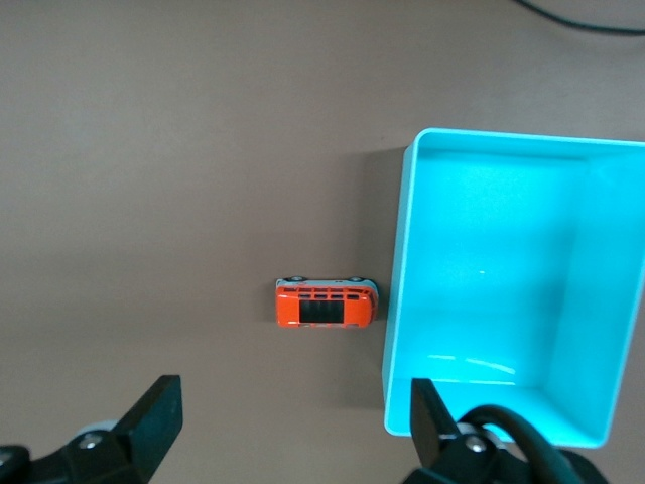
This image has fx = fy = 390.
**Ignoring the half of the frame that the part of the blue box near (520, 251) is in, which half remains to look at, left or right?**
left

**Suppose two grippers wait at opposite side edges of the image. Which one, left or right, has the shorter reach to the blue box near (520, 251)?**
right

